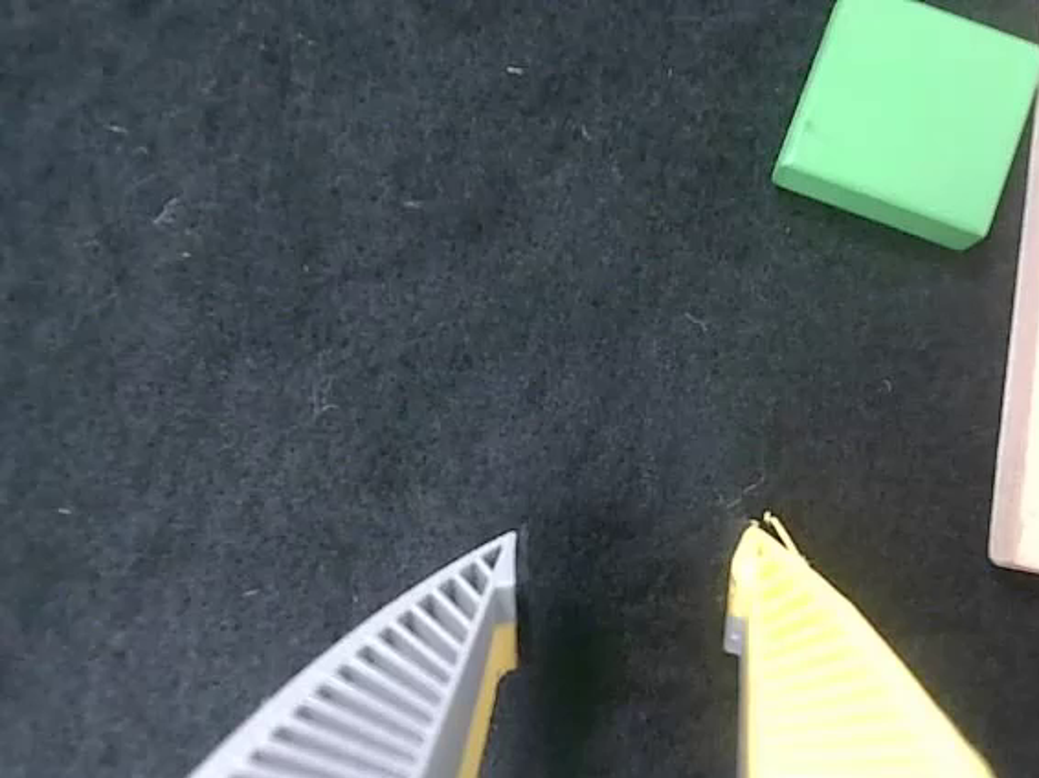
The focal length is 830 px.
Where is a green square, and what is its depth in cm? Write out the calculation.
Location: (909, 122)
Opposite edges: (807, 79), (1014, 153)
Size in the image = √((1014 - 807)² + (153 - 79)²) = 220 px
Real size ≈ 3.5 cm
Distance from the camera = focal length · real size / size in the image = 830 · 3.5 / 220 = 13.2 cm
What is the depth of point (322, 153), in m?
0.142
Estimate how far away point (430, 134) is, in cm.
14.3
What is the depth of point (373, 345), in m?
0.139
